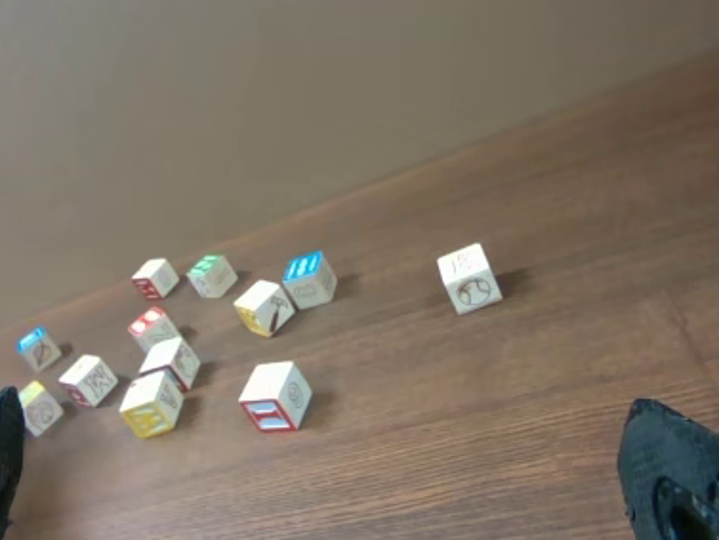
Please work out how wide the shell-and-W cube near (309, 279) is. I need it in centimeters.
That'd be about 3.5 centimeters.
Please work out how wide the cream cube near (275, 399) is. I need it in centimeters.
That'd be about 4.0 centimeters.
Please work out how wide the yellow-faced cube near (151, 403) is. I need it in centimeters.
That'd be about 4.2 centimeters.
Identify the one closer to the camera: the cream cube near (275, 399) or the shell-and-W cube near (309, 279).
It's the cream cube.
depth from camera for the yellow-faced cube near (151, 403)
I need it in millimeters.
Around 424 millimeters.
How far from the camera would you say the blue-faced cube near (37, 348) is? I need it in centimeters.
61.6 centimeters or so.
